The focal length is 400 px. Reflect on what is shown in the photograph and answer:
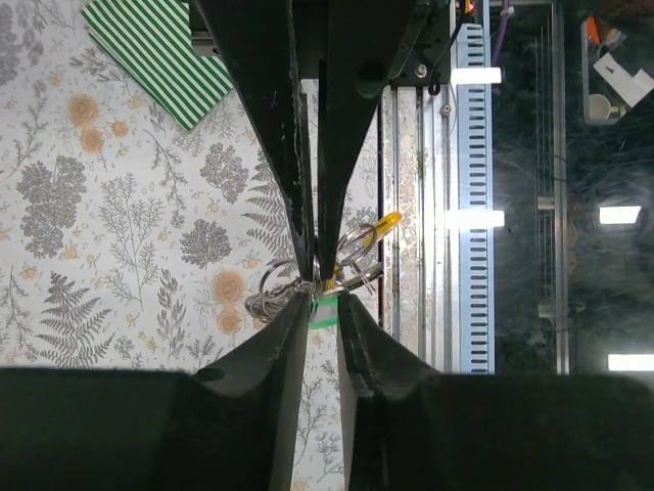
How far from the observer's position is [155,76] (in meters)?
0.475

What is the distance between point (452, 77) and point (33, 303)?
1.915 feet

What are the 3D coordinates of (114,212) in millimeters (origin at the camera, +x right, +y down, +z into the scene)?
(-264, -48, 487)

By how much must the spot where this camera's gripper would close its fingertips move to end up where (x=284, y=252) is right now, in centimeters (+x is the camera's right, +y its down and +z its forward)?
(-5.0, -1.7, 32.7)

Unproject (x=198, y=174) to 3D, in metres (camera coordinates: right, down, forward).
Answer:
(-0.159, -0.093, 0.483)

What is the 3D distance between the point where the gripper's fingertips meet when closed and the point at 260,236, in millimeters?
340

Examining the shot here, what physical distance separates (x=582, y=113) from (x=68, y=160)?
2.059 ft

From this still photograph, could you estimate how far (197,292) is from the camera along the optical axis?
1.575 feet

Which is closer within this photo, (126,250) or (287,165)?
(287,165)

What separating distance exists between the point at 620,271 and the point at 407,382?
50.6 cm

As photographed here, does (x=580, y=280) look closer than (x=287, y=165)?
No

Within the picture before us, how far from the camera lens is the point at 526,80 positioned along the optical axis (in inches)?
18.44

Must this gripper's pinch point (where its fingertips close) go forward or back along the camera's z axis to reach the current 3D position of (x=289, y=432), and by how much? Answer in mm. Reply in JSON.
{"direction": "back", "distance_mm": 35}

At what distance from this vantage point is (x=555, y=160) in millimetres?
465

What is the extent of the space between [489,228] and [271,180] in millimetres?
265

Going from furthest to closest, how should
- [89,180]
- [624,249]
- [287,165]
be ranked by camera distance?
[89,180] → [624,249] → [287,165]

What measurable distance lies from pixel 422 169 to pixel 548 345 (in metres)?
0.253

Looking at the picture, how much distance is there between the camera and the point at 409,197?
0.472m

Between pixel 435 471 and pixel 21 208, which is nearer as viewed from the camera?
pixel 435 471

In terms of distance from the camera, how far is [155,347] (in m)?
0.481

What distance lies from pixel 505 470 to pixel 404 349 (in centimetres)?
6.2

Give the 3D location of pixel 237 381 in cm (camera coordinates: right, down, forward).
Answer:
(-1.6, 2.2, 6.8)

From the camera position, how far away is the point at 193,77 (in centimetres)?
47.6

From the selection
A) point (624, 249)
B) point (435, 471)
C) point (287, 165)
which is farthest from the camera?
point (624, 249)

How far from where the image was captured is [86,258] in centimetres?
48.7

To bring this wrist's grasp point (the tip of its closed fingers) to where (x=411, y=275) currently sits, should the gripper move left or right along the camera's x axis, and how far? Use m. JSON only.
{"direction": "right", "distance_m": 0.100}

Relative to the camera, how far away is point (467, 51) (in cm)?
47.3
